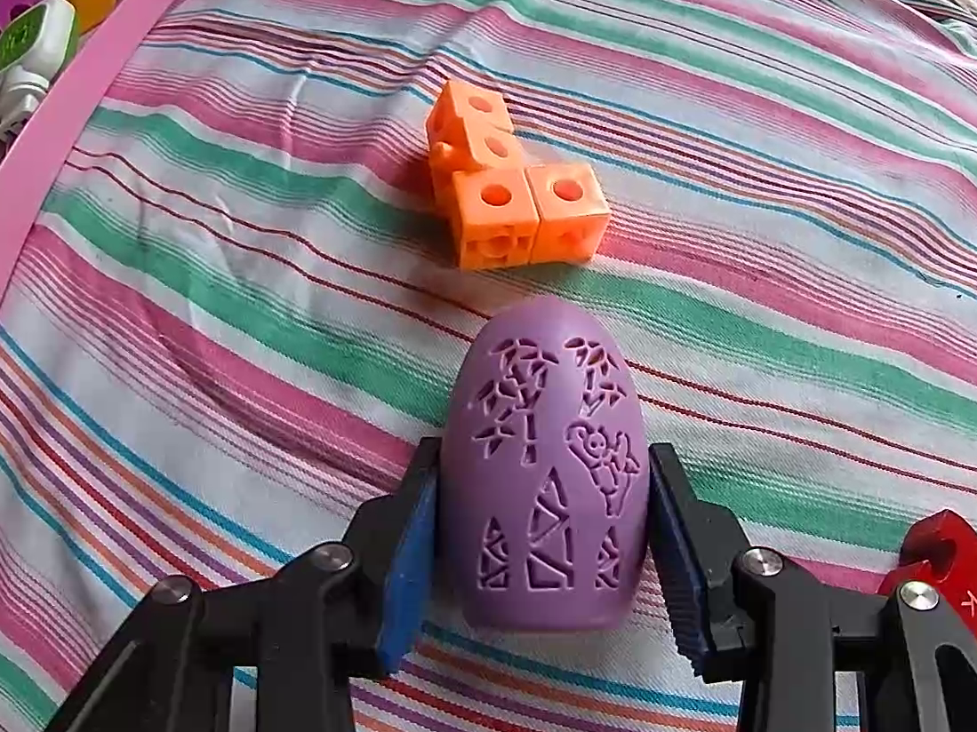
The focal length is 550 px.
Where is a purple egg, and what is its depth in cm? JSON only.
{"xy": [545, 470], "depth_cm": 9.7}
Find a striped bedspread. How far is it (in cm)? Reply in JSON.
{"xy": [876, 278], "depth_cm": 16.0}
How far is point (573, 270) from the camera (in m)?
0.151
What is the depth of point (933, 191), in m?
0.187
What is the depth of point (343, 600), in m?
0.071
